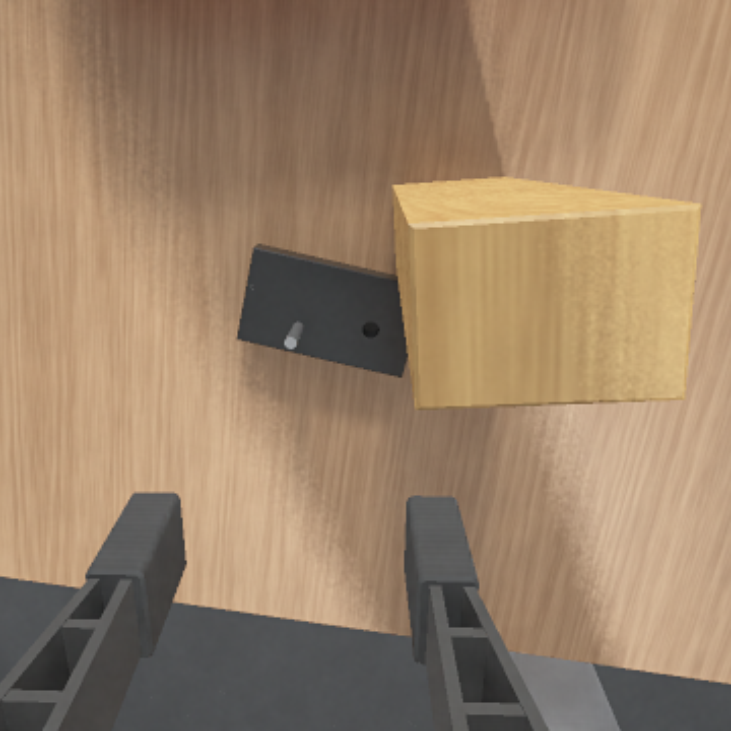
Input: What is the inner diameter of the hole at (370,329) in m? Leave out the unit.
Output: 0.007
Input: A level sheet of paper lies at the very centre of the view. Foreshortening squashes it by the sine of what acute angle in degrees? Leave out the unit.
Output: 73
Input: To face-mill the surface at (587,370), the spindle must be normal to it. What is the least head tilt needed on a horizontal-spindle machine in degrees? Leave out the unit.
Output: 90
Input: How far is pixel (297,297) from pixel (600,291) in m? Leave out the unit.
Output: 0.179
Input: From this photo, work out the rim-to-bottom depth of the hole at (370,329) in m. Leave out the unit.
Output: 0.010
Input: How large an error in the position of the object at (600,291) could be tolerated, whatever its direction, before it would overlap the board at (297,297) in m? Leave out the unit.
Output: 0.005
